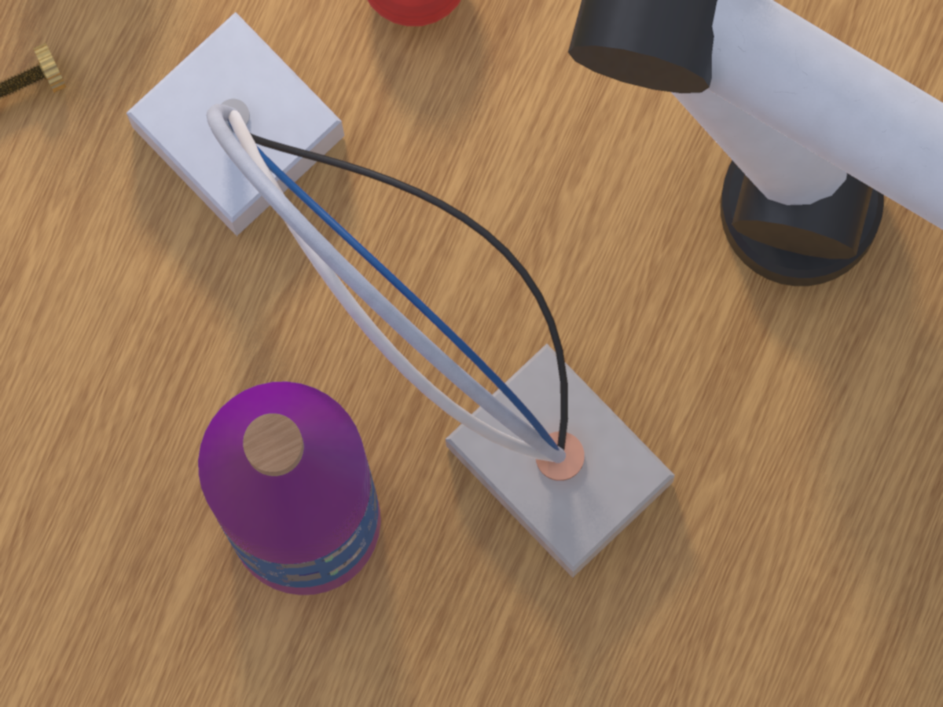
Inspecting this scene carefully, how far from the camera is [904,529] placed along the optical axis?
8.200ft

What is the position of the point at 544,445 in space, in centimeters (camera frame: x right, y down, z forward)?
(4.1, 5.1, 242.2)

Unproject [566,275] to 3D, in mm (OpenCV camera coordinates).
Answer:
(56, -46, 2527)

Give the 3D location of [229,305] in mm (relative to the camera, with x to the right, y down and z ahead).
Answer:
(-141, -28, 2527)

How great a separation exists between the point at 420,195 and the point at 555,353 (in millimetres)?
149

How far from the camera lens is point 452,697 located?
2.487 meters

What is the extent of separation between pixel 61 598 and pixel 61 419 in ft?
0.345

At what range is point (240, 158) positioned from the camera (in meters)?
2.285

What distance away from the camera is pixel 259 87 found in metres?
2.504

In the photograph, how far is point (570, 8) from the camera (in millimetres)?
2553

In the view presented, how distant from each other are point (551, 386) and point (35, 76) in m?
0.354

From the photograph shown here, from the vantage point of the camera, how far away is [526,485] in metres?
2.474

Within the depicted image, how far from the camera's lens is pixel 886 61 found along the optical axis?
254.5 cm

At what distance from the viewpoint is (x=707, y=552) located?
8.199ft

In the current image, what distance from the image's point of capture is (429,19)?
2.517m

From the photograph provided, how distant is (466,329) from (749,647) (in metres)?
0.247

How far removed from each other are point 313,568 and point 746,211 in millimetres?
312

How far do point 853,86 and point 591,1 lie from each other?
13.6 cm
